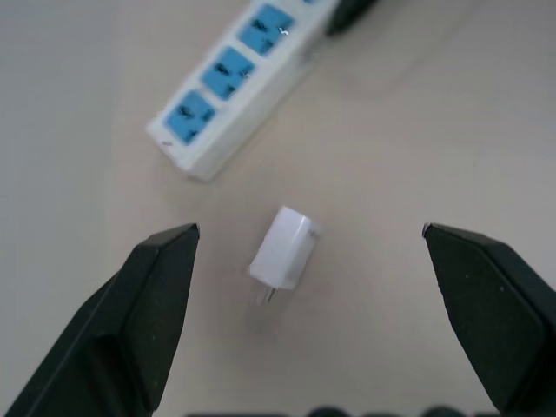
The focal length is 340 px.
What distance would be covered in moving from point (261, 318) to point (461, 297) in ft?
0.513

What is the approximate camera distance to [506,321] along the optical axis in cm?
6.7

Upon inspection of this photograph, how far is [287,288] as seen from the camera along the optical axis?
0.695ft

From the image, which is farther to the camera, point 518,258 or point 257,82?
point 257,82

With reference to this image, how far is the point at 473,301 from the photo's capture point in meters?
0.078

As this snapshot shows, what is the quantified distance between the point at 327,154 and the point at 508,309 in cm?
17.4

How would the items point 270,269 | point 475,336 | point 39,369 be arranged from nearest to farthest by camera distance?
point 39,369 < point 475,336 < point 270,269

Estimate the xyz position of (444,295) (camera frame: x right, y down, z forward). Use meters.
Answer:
(0.046, 0.024, 0.094)

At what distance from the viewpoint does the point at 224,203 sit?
24.9 centimetres

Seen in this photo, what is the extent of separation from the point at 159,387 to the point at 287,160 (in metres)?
0.185

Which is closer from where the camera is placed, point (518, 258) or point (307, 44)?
point (518, 258)

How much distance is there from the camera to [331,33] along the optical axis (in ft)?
0.791

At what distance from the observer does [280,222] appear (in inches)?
8.07

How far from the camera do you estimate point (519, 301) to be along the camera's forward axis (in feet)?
0.206

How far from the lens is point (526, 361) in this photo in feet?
0.203

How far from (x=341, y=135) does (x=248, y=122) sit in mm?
66

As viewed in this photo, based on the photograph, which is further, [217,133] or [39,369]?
[217,133]

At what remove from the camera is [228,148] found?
247mm

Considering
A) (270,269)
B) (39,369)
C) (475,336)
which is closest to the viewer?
(39,369)

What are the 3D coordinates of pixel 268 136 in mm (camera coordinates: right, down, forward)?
(-6, -53, 247)

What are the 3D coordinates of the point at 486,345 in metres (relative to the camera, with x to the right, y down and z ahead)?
(0.045, 0.030, 0.073)
